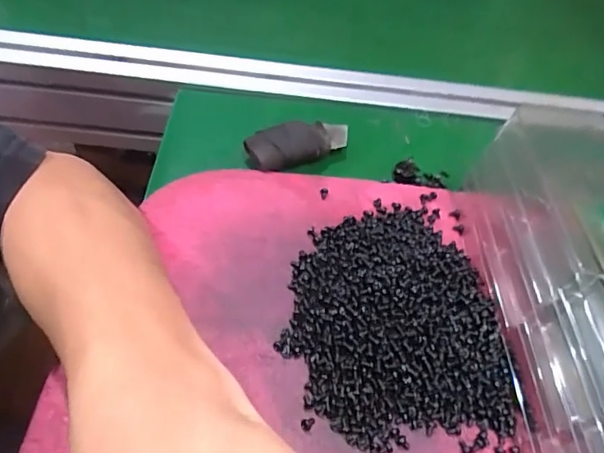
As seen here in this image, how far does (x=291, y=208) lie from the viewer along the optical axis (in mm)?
307

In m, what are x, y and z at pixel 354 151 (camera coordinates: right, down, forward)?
(0.038, -0.054, 0.354)

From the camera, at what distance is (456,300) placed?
10.56 inches

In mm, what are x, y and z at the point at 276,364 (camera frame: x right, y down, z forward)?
(-13, 68, 249)

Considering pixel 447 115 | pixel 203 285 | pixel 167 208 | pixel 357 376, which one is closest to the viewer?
pixel 357 376

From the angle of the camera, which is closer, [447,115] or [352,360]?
[352,360]

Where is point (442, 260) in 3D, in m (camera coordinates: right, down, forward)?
(0.078, 0.019, 0.280)

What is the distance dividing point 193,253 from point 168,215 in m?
0.03

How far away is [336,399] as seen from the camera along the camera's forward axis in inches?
9.34

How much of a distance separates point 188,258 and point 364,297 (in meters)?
0.10

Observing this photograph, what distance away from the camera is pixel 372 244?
285mm

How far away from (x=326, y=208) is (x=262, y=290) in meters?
0.07

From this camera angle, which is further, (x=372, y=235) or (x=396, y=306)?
(x=372, y=235)

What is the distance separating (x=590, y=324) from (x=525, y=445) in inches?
2.74

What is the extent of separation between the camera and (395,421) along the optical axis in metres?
0.24

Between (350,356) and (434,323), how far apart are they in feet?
0.15

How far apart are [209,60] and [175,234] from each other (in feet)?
0.60

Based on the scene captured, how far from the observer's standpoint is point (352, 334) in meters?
0.25

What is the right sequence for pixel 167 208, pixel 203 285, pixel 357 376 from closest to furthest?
pixel 357 376, pixel 203 285, pixel 167 208

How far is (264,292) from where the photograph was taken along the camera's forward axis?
0.880 ft

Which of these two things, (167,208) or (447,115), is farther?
(447,115)

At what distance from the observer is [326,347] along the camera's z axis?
249mm

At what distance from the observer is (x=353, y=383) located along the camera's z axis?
24.0 centimetres
